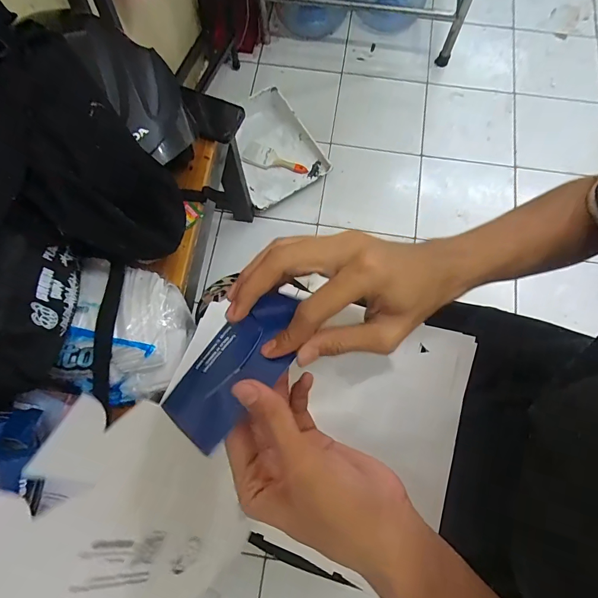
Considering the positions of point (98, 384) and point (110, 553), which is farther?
point (98, 384)

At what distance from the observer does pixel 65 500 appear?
9.06 inches

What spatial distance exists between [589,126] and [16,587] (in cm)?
188.2

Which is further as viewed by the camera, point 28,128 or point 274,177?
point 274,177

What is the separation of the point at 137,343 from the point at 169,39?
44.51 inches

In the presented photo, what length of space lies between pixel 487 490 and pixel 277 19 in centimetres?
162.4

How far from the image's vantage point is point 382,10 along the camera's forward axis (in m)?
1.29

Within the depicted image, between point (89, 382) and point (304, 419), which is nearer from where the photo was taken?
point (304, 419)

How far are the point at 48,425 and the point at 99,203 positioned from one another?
1.127ft

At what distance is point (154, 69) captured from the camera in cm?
49.8

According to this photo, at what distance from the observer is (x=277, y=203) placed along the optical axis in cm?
118.0

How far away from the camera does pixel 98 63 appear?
17.99 inches

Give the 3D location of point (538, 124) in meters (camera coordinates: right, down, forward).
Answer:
(0.886, -0.644, 1.377)

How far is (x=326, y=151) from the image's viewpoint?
4.029ft

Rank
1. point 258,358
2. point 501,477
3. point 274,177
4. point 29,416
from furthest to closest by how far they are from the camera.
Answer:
point 274,177 > point 29,416 > point 501,477 > point 258,358

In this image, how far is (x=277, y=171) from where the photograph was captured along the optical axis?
122.4 centimetres

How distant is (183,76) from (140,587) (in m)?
1.45

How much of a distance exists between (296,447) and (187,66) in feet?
4.76

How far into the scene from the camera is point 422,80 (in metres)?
1.39

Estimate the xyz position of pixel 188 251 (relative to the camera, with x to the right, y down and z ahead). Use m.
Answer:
(-0.191, -0.083, 0.645)

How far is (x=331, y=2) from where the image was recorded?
1.29 metres

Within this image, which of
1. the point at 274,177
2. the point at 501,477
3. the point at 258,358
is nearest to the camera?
the point at 258,358

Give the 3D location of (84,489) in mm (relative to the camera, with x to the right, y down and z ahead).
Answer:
(-137, 122, 239)
